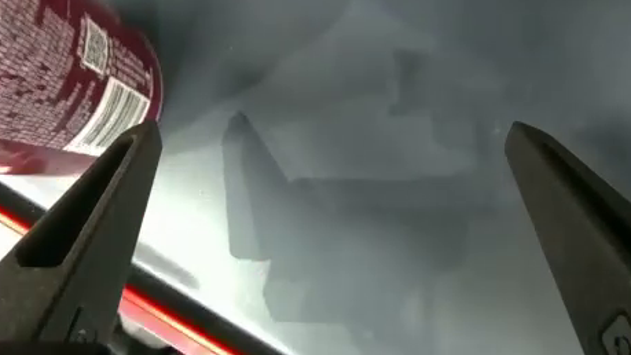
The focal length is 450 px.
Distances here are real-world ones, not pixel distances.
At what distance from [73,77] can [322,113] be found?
90 mm

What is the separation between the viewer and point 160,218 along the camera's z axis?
0.556 feet

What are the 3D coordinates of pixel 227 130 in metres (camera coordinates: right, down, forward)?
(-0.034, -0.018, 0.171)

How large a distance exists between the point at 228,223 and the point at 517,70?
128mm

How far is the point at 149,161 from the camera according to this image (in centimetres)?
11.5

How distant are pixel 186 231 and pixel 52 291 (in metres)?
0.100

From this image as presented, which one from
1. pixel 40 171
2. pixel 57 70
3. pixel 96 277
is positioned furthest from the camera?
pixel 40 171

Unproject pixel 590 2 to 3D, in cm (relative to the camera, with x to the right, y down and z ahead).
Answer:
(11.2, -7.2, 18.2)

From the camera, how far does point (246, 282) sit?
6.63 inches

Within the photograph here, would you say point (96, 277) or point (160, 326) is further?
point (160, 326)

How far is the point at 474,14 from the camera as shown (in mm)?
180

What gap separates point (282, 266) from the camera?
169mm

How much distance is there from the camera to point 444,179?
17.5 cm

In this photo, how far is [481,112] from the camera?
17.7cm

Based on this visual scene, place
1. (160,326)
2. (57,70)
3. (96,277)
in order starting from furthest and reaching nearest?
(160,326)
(57,70)
(96,277)

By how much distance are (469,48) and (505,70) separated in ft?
0.054

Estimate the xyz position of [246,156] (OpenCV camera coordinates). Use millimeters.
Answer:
(-26, -8, 171)

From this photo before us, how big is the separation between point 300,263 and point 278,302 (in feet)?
0.053

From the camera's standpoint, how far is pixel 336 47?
0.176 m

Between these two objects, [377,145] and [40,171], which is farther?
[377,145]

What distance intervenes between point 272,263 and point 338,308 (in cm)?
2.9

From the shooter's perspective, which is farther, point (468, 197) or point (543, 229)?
point (468, 197)

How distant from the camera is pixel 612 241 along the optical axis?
0.085 meters
